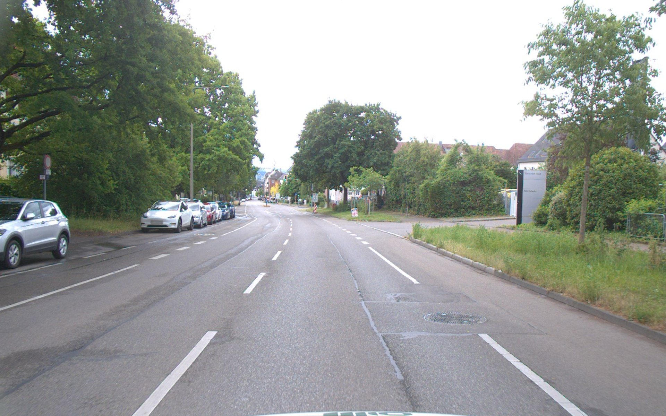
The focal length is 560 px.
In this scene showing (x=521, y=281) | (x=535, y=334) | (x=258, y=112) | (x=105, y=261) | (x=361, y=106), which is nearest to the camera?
(x=535, y=334)

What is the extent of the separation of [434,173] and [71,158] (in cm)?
3192

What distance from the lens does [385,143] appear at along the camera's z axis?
74465 millimetres

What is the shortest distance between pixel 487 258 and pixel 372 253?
4.83 meters

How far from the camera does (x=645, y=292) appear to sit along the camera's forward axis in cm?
826

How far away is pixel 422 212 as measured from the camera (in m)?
53.2

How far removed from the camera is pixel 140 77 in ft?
71.4

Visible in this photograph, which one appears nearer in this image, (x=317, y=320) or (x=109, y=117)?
(x=317, y=320)

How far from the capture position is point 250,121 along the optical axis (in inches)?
2369

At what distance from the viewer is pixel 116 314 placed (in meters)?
7.87

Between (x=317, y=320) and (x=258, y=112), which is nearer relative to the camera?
(x=317, y=320)

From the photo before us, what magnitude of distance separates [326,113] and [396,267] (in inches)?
2376

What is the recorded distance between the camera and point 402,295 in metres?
9.78

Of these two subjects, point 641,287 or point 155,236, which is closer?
point 641,287

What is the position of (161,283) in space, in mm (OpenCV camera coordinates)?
(-3469, 1465, 10954)

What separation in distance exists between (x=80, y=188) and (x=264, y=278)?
76.1ft

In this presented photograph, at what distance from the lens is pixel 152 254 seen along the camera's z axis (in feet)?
55.8

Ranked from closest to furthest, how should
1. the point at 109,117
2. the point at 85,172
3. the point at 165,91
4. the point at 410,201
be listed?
the point at 165,91, the point at 109,117, the point at 85,172, the point at 410,201

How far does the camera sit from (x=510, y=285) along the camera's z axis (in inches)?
436

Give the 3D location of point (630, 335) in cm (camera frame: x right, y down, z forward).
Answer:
(354, 152, 680)

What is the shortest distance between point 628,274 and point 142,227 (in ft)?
85.4

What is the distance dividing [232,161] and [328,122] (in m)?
17.9

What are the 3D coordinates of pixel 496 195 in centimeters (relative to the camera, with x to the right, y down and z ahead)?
(1359, -74, 4824)
